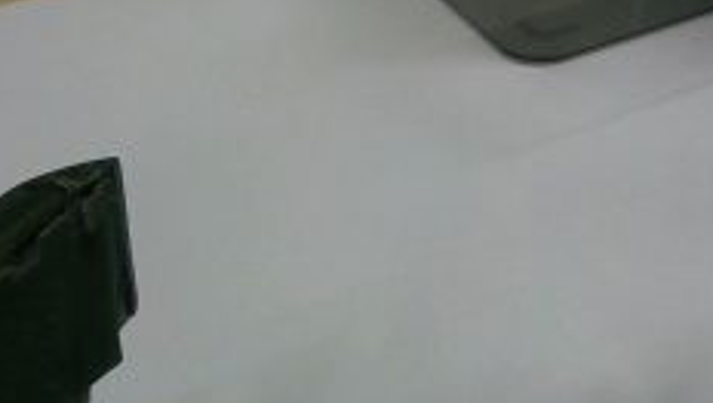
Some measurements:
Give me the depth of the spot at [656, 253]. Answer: Roughly 19.6 cm.
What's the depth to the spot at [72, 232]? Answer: 7.4 cm from the camera.
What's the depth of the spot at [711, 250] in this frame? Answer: The camera is 19.3 cm from the spot at [711, 250].
